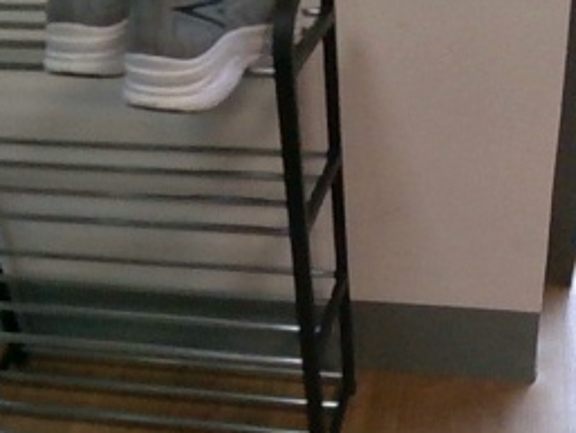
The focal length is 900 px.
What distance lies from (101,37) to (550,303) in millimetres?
819

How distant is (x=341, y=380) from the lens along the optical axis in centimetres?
114.5

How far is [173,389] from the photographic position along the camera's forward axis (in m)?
1.172

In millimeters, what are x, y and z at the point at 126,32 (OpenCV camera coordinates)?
(-132, -151, 772)

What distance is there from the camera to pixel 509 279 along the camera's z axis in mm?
1066

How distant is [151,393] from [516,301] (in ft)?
1.632

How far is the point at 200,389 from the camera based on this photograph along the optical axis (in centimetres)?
118.6

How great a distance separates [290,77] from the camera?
2.577 feet

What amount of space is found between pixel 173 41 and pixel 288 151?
0.144 metres

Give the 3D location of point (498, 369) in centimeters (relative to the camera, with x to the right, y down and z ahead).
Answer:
(27.5, 19.9, 113.5)

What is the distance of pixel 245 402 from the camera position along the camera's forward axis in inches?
45.17

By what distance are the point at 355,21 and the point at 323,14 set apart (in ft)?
0.327

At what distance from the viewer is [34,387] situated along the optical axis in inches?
48.91

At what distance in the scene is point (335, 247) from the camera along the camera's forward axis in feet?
3.520

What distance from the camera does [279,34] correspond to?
30.22 inches

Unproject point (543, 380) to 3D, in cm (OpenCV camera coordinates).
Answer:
(34.3, 21.9, 116.0)
